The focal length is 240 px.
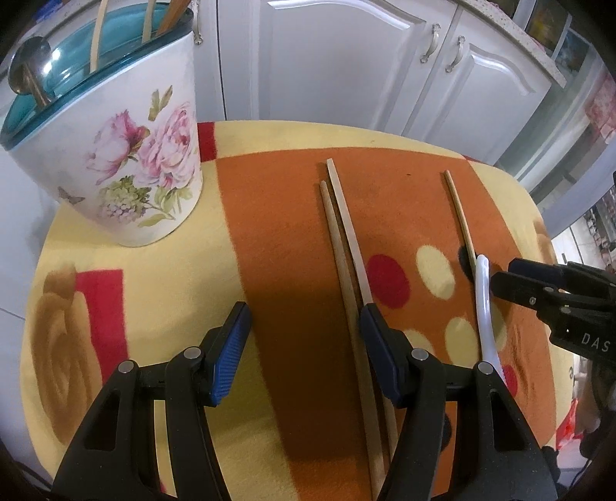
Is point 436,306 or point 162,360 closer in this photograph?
point 162,360

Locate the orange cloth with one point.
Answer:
[277, 239]

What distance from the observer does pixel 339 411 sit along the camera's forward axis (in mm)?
105

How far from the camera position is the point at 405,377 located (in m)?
0.068

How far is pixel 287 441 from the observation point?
95mm

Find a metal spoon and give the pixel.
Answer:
(28, 73)

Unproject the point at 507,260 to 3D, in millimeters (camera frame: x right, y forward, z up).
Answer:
(189, 162, -8)

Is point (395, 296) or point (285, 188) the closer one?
point (395, 296)

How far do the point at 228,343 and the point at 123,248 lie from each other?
0.116 meters

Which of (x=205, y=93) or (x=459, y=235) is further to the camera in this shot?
(x=205, y=93)

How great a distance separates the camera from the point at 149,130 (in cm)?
7.5

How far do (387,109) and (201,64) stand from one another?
0.425 meters

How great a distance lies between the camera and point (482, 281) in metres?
0.139

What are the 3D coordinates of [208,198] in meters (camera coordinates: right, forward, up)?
(-0.068, 0.156, 0.038)

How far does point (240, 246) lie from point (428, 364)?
11.9cm

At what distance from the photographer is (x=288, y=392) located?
108 millimetres

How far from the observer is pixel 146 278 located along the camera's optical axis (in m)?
0.126

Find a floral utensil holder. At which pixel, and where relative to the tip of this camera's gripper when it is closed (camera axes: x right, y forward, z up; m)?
(127, 162), offset (-0.076, -0.055, 0.073)

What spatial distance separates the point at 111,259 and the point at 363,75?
524 millimetres

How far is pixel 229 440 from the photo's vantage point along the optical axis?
0.092m
